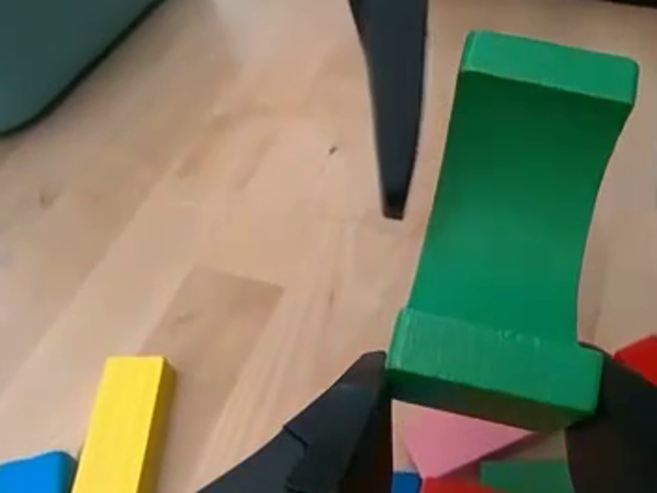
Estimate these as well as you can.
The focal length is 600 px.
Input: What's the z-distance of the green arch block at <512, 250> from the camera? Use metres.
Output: 0.096 m
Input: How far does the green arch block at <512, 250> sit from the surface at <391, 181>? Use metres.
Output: 0.023 m
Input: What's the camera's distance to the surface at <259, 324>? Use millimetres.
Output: 274 mm
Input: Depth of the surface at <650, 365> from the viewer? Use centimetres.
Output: 20.1 cm
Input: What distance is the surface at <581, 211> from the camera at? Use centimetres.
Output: 9.7 cm
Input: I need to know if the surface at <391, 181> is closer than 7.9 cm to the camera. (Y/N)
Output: N
